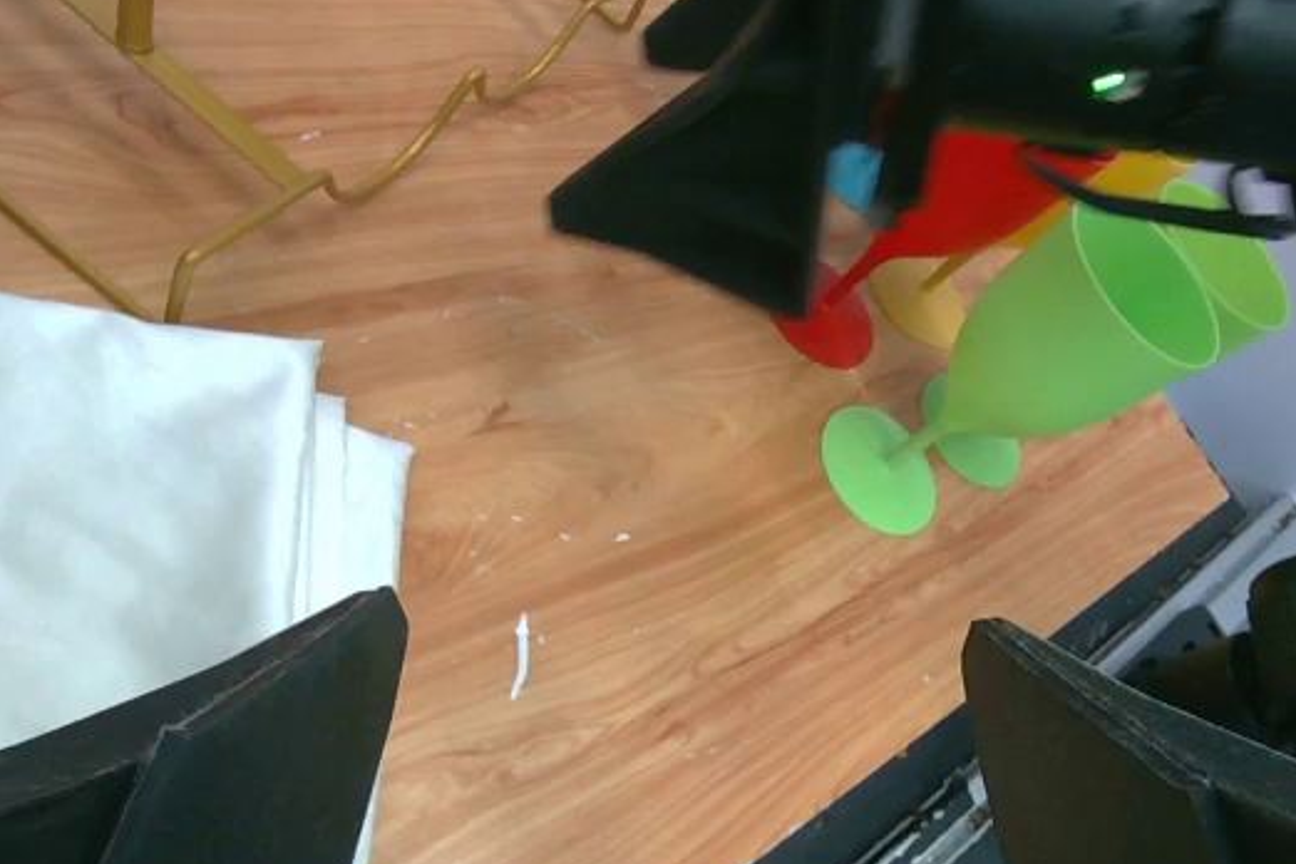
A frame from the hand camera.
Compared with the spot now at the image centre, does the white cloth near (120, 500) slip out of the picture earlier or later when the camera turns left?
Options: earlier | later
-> later
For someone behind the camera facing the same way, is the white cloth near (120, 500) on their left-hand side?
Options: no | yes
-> yes
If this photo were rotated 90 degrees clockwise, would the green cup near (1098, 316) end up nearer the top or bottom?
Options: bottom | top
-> bottom
